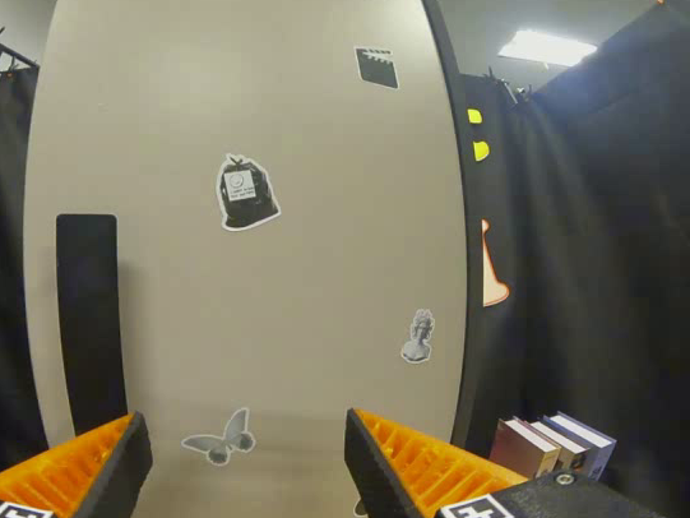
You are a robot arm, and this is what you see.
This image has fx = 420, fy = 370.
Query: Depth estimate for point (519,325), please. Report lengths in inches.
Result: Looks like 15.0 inches.
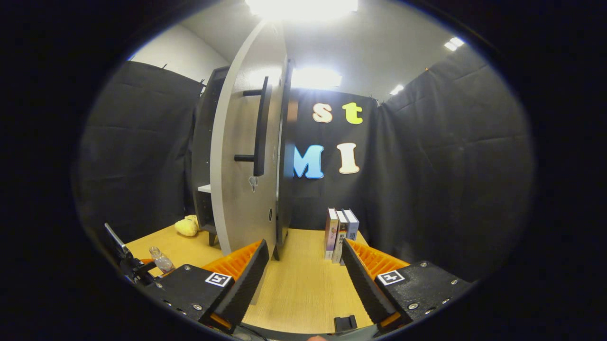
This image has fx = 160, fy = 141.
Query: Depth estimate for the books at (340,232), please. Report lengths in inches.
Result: Looks like 6.9 inches.
